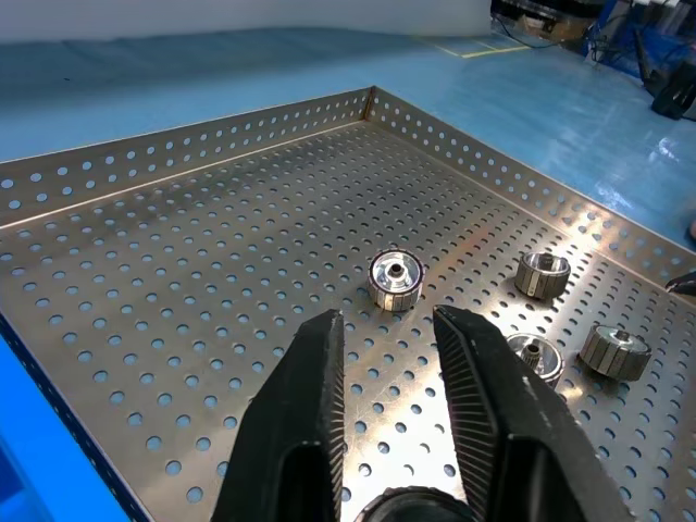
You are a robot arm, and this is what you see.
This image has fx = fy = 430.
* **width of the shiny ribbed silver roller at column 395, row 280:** 3.5 cm
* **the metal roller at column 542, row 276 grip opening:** 3.5 cm
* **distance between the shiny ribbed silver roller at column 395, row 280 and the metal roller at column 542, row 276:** 11.6 cm
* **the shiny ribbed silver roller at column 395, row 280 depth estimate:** 28.0 cm
